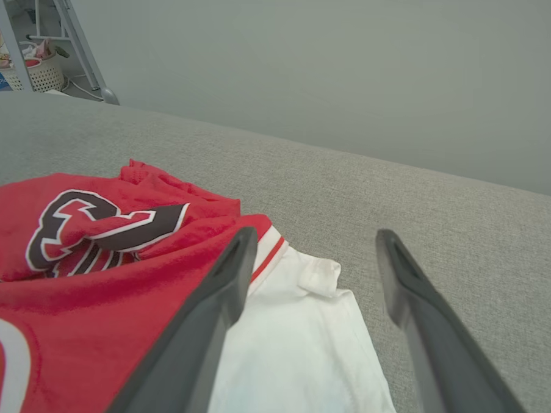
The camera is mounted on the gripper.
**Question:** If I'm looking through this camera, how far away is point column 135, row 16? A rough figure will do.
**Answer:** ~61 cm

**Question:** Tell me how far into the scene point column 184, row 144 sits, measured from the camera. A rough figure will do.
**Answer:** ~37 cm

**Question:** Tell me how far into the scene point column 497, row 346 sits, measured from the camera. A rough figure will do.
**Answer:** ~18 cm

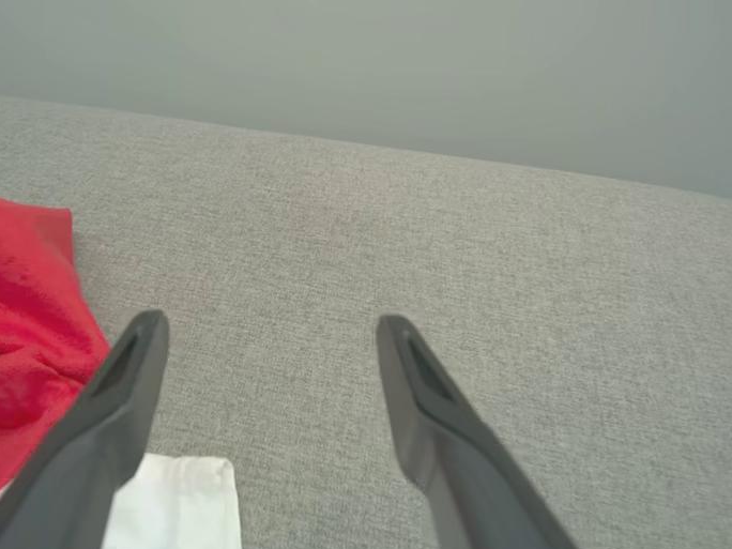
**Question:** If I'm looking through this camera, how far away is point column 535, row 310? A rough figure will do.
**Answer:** ~27 cm

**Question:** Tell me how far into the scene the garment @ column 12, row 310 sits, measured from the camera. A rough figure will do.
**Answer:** ~17 cm

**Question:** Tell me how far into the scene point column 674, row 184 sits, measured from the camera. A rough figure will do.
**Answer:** ~57 cm

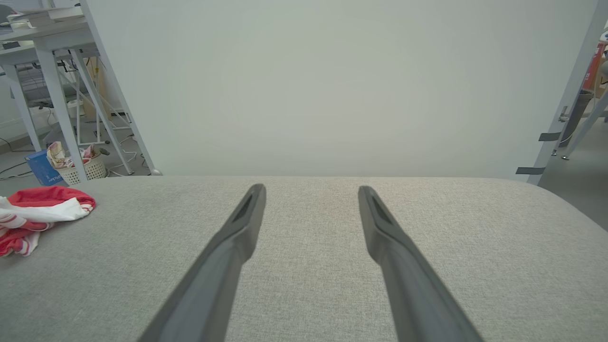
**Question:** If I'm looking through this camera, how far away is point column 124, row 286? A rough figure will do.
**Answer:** ~27 cm

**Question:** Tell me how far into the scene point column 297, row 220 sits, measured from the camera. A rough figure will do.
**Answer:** ~35 cm

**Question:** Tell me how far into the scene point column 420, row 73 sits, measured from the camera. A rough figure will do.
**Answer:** ~52 cm

